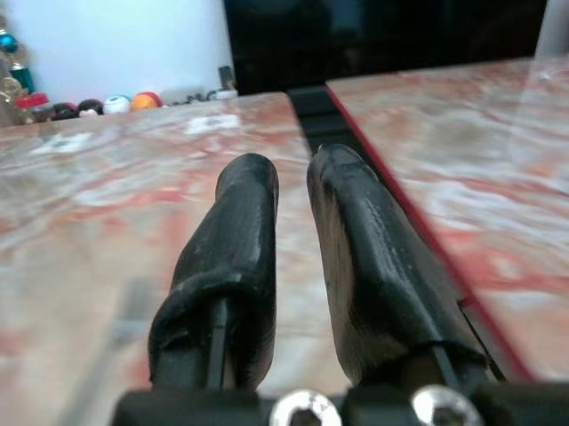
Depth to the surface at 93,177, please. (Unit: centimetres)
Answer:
53.4 cm
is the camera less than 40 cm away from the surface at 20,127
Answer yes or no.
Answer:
No
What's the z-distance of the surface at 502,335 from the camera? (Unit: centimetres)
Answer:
22.1 cm
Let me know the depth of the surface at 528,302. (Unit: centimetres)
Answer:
23.6 cm
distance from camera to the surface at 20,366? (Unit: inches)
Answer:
9.7 in
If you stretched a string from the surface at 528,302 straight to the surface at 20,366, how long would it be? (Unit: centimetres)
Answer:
34.8 cm
